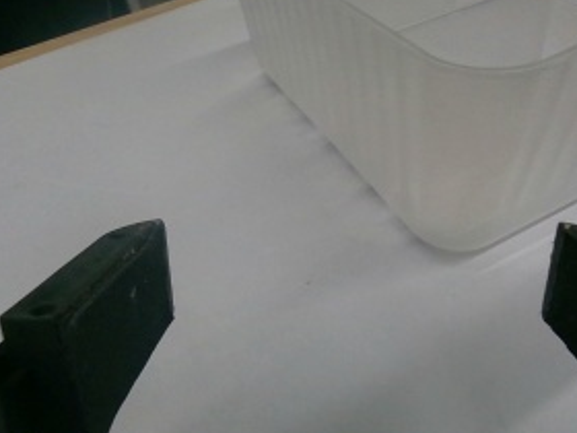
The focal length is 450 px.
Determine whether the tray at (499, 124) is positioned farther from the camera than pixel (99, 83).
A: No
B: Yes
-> A
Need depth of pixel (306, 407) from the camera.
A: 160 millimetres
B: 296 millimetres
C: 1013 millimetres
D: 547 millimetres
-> A
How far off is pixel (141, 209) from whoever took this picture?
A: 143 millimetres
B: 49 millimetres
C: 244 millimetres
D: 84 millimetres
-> C
